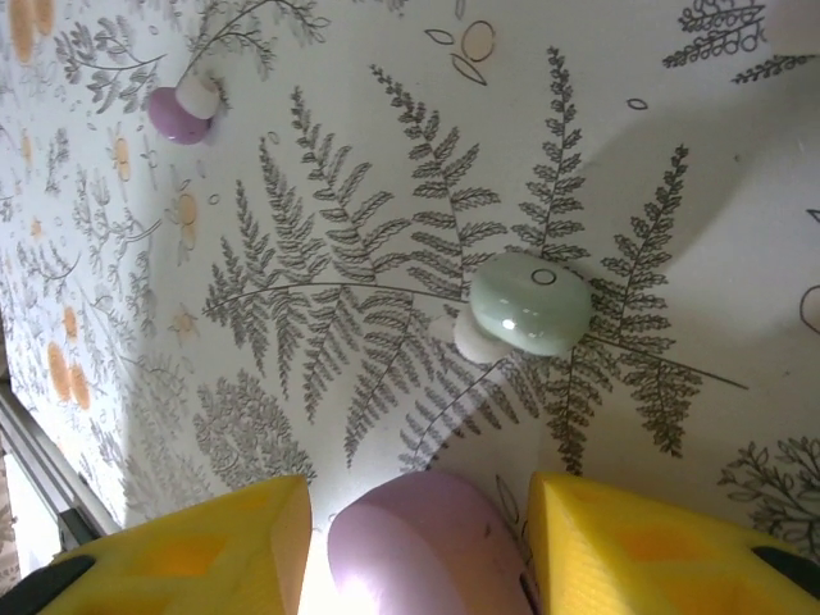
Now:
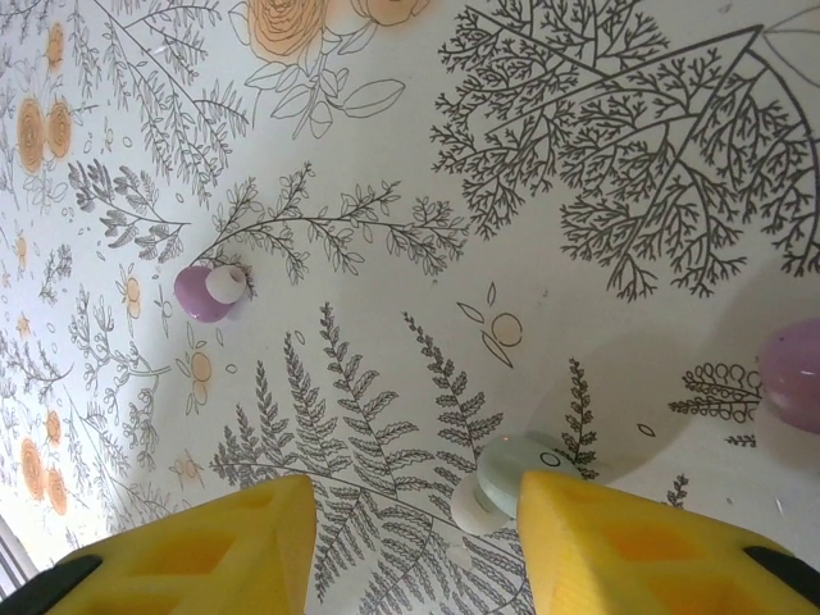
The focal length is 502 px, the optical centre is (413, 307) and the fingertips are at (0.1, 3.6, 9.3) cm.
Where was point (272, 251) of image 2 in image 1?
[241, 51]
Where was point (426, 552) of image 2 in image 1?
[408, 335]
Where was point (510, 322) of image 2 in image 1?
[481, 30]
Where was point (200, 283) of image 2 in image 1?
[172, 96]
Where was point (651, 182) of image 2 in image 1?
out of view
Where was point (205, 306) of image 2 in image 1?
[179, 122]
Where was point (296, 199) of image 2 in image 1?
out of view
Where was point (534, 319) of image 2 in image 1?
[507, 15]
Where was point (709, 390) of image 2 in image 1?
[711, 23]
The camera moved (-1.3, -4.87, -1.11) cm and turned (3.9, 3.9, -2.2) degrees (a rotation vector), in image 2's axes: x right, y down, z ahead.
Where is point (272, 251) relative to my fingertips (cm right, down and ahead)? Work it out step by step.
Same point in image 1: (241, 51)
Lens distortion: small
Without the rotation = (241, 51) rotated by (-3.9, -3.9, 2.2) degrees = (218, 80)
Parallax in y = 80 - 251 = -171 px
Pixels from centre = 80 - 307 = -227 px
Depth = (focal length · move down - pixels from centre · move ahead) / parallax = (502 · (-4.87) - (-227) · (-1.11)) / (-171) = (-2444.74 - 251.97) / (-171) = -2696.71 / (-171) = 15.8 cm
Right of the camera = (x - centre x) · depth / focal length = (272 - 413) · 15.8 / 502 = -4.4 cm
Down from the camera = (y - centre y) · depth / focal length = (251 - 307) · 15.8 / 502 = -1.8 cm
From the fingertips = (right, down, depth) - fingertips = (-4.4, -1.8, 15.8) - (0.1, 3.6, 9.3) = (-4.5, -5.4, 6.5) cm
Between the fingers? no
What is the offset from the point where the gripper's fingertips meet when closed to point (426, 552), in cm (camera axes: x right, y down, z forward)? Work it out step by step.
Same point in image 1: (408, 335)
Lens distortion: small
Without the rotation = (408, 335) rotated by (-3.9, -3.9, 2.2) degrees = (372, 369)
Parallax in y = 369 - 552 = -183 px
Pixels from centre = 369 - 307 = 62 px
Depth = (focal length · move down - pixels from centre · move ahead) / parallax = (502 · (-4.87) - 62 · (-1.11)) / (-183) = (-2444.74 - (-68.82)) / (-183) = -2375.92 / (-183) = 13.0 cm
Right of the camera = (x - centre x) · depth / focal length = (426 - 413) · 13.0 / 502 = 0.3 cm
Down from the camera = (y - centre y) · depth / focal length = (552 - 307) · 13.0 / 502 = 6.3 cm
From the fingertips = (right, down, depth) - fingertips = (0.3, 6.3, 13.0) - (0.1, 3.6, 9.3) = (0.2, 2.7, 3.7) cm
Between the fingers? no
